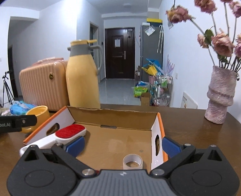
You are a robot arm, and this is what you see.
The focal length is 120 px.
Do you think the small white tape roll at (132, 161) or the spot at (155, 10) is closer to the camera? Reply in plain English.
The nearer one is the small white tape roll at (132, 161).
In terms of depth, which comes first from the camera: the spot at (139, 84) or the spot at (91, 82)? Reply in plain English.
The spot at (91, 82) sits closer.
Guess how far the spot at (39, 123) is from the lens. I need it in m. Reply in plain English.
Looks like 0.34 meters.
What distance separates the spot at (78, 29) from the camera in m? Reply in plain English.
About 2.41 meters.
Estimate depth: the spot at (156, 98). I need it in m. Reply in plain English.
Roughly 2.05 meters.
So is the spot at (147, 108) further from the camera than 1.2 meters, would you say? Write 1 for yes and 0 for no.
0
